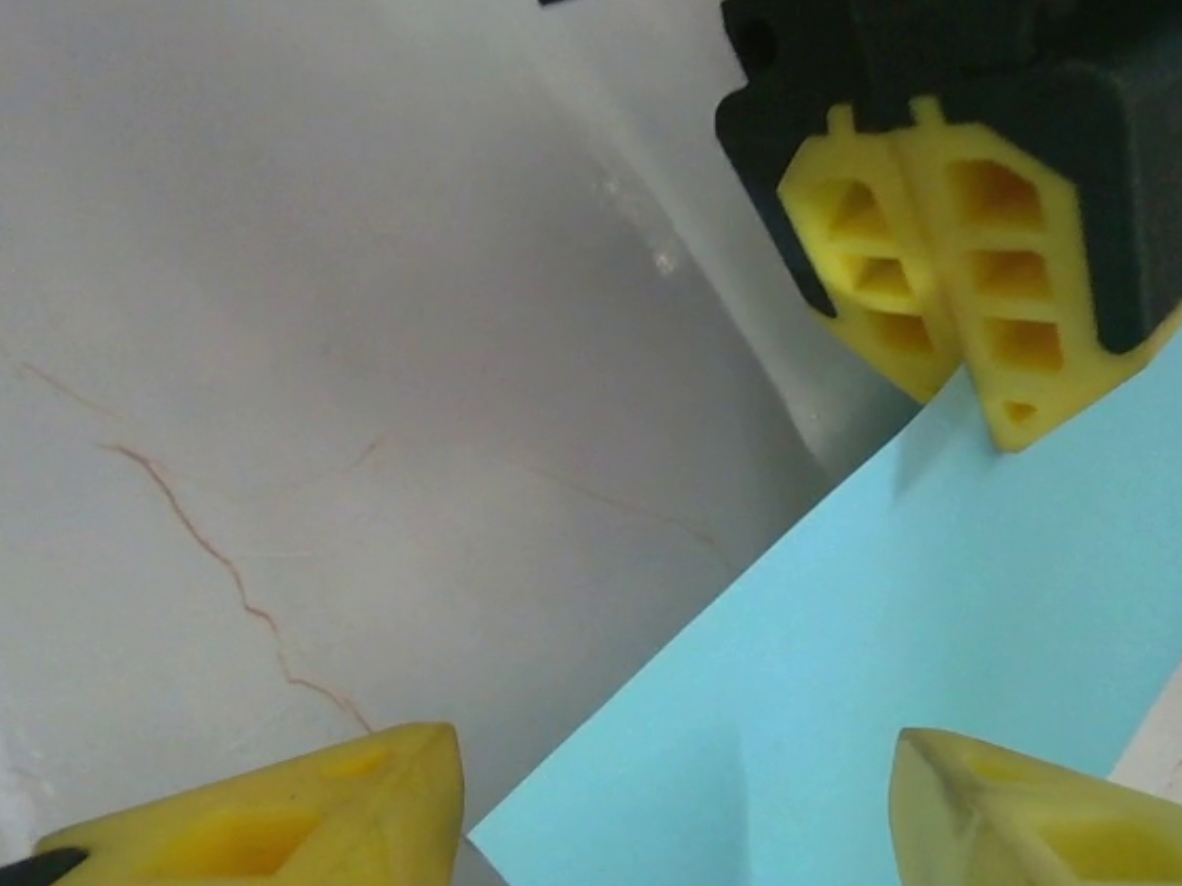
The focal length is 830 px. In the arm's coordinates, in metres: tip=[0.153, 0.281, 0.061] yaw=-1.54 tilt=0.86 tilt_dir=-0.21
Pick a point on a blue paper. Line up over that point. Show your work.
Blue paper: pixel (1014, 602)
Going straight down, the gripper lands at: (664, 767)
Gap right in the picture ≈ 0.062 m
Gap up in the picture ≈ 0.026 m
Picture right, in the arm's axes = (cos(yaw), sin(yaw)) = (cos(-1.54), sin(-1.54)) = (0.031, -1.000)
Picture up, in the arm's axes = (-sin(yaw), cos(yaw)) = (1.000, 0.031)
Move = gap right × picture right + gap up × picture up = 0.062 × (0.031, -1.000) + 0.026 × (1.000, 0.031) = (0.028, -0.061) m
New position = tip + move = (0.153, 0.281) + (0.028, -0.061) = (0.181, 0.220) m
Distance to move = √(0.028² + (-0.061)²) = 0.067 m
Lined up to begin with (within 0.02 m)? 0.067 ≥ 0.02, so no
